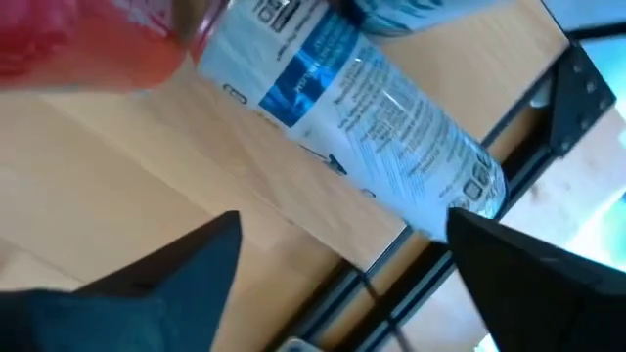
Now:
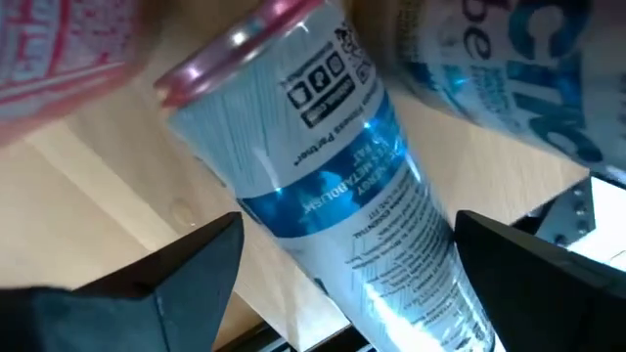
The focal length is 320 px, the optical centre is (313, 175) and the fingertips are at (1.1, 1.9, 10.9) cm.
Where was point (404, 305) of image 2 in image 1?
[397, 155]
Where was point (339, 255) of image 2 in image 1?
[332, 122]
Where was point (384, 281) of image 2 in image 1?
[373, 136]
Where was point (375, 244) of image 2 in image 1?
[353, 106]
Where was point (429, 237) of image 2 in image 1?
[396, 95]
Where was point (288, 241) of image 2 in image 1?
[296, 126]
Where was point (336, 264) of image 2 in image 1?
[334, 132]
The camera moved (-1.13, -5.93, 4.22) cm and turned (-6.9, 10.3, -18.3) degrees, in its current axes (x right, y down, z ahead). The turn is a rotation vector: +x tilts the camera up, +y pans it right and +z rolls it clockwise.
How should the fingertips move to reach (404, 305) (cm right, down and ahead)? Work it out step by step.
Match in image 1: (397, 155)
Lens distortion: small
Without the rotation = (397, 155) rotated by (6.9, -10.3, 18.3) degrees = (347, 136)
Shift in y = 136 - 305 = -169 px
Pixels from centre = 136 - 175 = -39 px
Depth = (focal length * move down - pixels from centre * move ahead) / shift = (320 * (-5.93) - (-39) * 4.22) / (-169) = (-1897.6 - (-164.58)) / (-169) = -1733.02 / (-169) = 10.3 cm
Right of the camera = (x - centre x) * depth / focal length = (404 - 313) * 10.3 / 320 = 2.9 cm
Down from the camera = (y - centre y) * depth / focal length = (305 - 175) * 10.3 / 320 = 4.2 cm
Offset = (right, down, depth) - fingertips = (2.9, 4.2, 10.3) - (1.1, 1.9, 10.9) = (1.8, 2.3, -0.6) cm
Between the fingers? no
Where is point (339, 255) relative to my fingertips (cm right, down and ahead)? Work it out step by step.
Match in image 1: (332, 122)
Lens distortion: small
Without the rotation = (332, 122) rotated by (6.9, -10.3, 18.3) degrees = (297, 82)
Shift in y = 82 - 255 = -173 px
Pixels from centre = 82 - 175 = -93 px
Depth = (focal length * move down - pixels from centre * move ahead) / shift = (320 * (-5.93) - (-93) * 4.22) / (-173) = (-1897.6 - (-392.46)) / (-173) = -1505.14 / (-173) = 8.7 cm
Right of the camera = (x - centre x) * depth / focal length = (339 - 313) * 8.7 / 320 = 0.7 cm
Down from the camera = (y - centre y) * depth / focal length = (255 - 175) * 8.7 / 320 = 2.2 cm
Offset = (right, down, depth) - fingertips = (0.7, 2.2, 8.7) - (1.1, 1.9, 10.9) = (-0.4, 0.3, -2.2) cm
Between the fingers? yes
